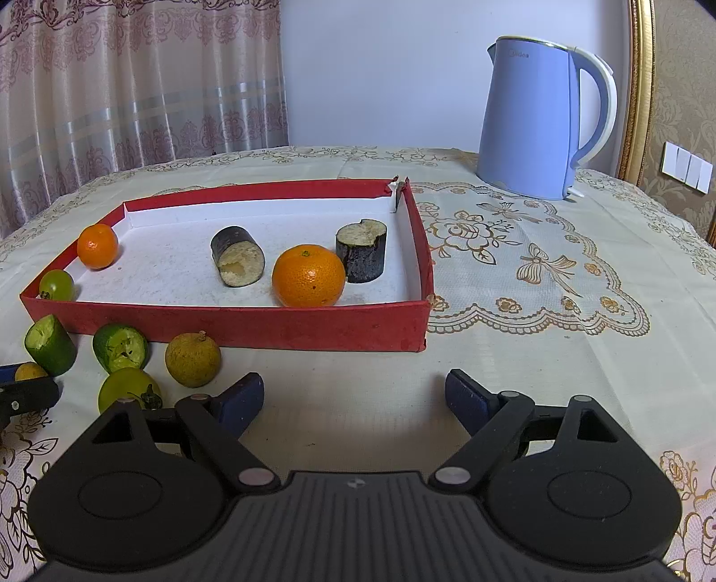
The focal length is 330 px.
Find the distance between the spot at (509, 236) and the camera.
287 millimeters

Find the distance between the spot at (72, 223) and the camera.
378 millimeters

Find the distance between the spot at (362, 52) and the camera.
926 millimeters

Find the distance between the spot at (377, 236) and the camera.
215 millimeters

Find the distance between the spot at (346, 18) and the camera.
865 millimeters

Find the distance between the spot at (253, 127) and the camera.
1163 millimeters

